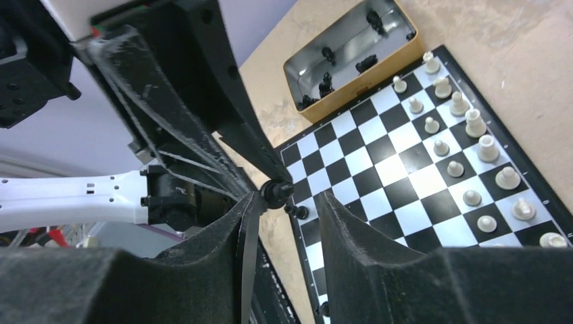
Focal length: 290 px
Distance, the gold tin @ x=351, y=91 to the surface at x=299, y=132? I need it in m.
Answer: 0.103 m
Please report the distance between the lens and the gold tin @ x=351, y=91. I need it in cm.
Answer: 40.8 cm
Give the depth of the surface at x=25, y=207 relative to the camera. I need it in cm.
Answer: 33.9 cm
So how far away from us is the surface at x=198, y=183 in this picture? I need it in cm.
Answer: 19.7 cm
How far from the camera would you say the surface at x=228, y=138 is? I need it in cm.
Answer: 21.1 cm
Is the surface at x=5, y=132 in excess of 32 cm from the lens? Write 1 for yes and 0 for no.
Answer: 1
